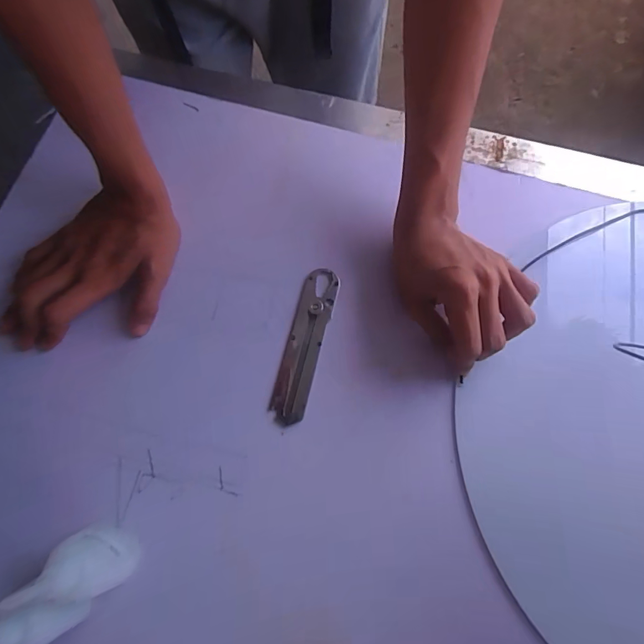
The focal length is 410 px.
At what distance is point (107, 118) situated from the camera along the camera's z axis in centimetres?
28.1

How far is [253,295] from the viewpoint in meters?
0.35

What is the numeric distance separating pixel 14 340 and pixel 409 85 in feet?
1.21

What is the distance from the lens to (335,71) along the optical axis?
57.6 cm

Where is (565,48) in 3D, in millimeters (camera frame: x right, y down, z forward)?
(920, -1033, 1559)

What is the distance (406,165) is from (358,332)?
0.14 meters

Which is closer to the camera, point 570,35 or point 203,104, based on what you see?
point 203,104

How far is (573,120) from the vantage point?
5.024ft

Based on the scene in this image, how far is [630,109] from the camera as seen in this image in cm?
154.9

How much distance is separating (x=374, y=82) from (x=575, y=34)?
142.9cm

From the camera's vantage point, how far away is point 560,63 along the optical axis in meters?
1.54

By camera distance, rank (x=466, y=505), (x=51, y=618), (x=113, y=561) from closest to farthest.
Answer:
(x=51, y=618), (x=113, y=561), (x=466, y=505)

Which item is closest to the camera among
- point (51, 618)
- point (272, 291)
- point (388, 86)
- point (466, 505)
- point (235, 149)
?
point (51, 618)

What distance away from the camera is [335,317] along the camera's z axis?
1.140 feet

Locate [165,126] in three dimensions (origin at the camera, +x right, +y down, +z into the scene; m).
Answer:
(-0.153, -0.191, 0.403)

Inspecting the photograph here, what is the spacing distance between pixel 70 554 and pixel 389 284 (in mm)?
287

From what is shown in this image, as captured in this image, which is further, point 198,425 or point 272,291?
point 272,291

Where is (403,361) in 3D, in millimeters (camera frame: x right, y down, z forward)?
(67, 33, 341)

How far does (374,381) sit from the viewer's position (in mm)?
341

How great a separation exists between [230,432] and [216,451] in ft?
0.06

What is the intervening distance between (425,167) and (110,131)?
0.23 metres

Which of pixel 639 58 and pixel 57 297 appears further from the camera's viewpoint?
pixel 639 58

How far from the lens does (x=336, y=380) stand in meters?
0.34
